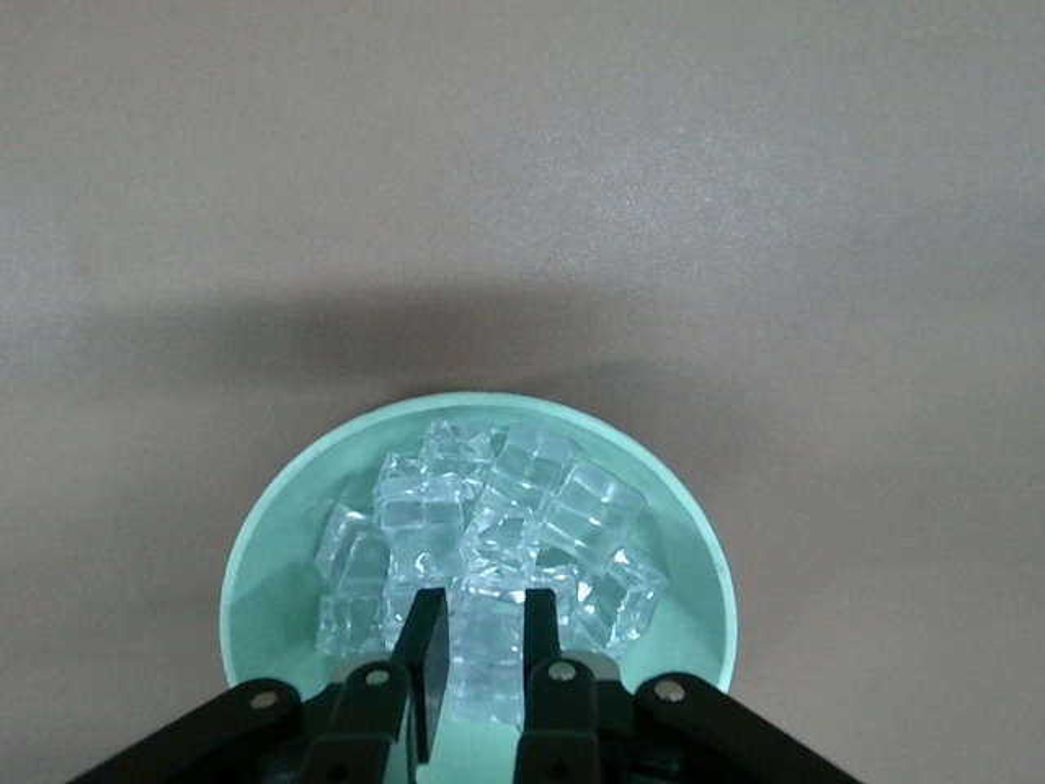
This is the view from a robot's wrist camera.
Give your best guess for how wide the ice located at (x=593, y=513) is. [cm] I'd say 2.4 cm.
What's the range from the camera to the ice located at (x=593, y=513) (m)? About 0.190 m.
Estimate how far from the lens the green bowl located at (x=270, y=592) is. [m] Maybe 0.179 m.
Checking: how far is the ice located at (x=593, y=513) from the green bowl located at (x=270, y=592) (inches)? I'd say 3.8 in.
